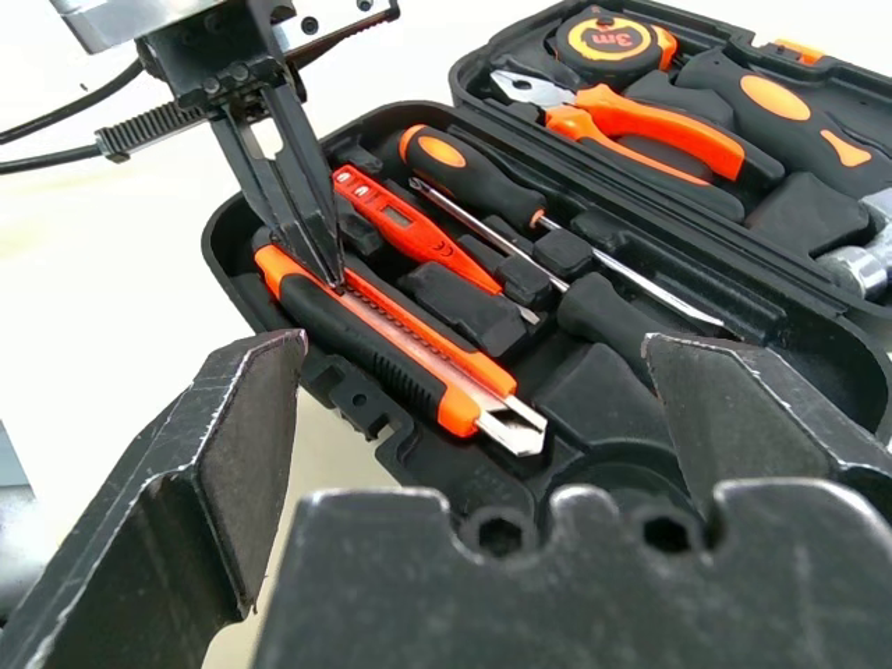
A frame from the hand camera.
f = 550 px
Tell me the width of the screwdriver at (404,226) in the real world. [meters]
roughly 0.019m
how far away is the screwdriver at (404,226) from the camera in this shot
[meters]
It's 0.235m away.
please estimate depth for the tape measure at (608,48)
[meters]
Approximately 0.295m.
